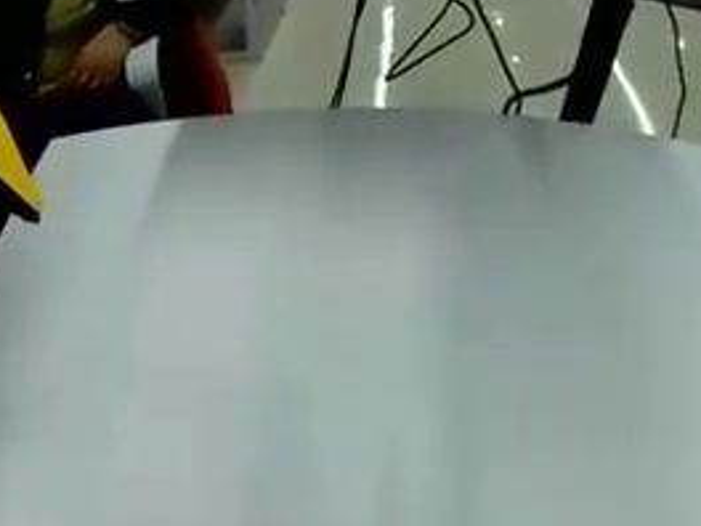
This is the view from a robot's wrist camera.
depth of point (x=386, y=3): 237.7 centimeters.
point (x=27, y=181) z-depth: 16.4 centimeters.
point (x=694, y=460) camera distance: 21.2 centimeters.
